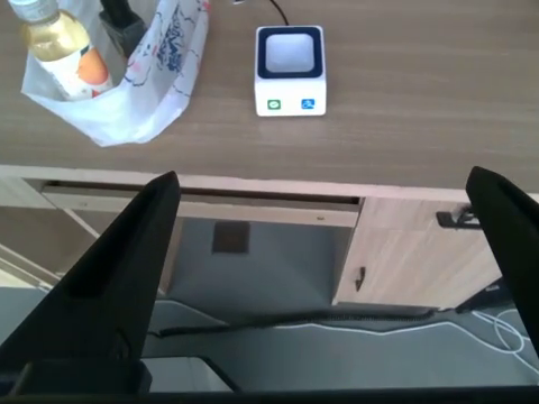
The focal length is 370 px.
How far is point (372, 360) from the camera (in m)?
1.00
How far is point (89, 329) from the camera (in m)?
0.07
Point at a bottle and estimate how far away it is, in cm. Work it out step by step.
Position in the image: (55, 37)
Endpoints: (35, 58), (86, 29)
Size in pixels = sqrt((86 - 35)**2 + (58 - 29)**2) = 59 px
Actual size ~ 6.3 cm
Distance from the camera = focal length * actual size / size in pixels = 370 * 6.3 / 59 = 39.5 cm
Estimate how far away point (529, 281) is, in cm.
9.1
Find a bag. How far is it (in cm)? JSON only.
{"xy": [130, 112], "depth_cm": 42.7}
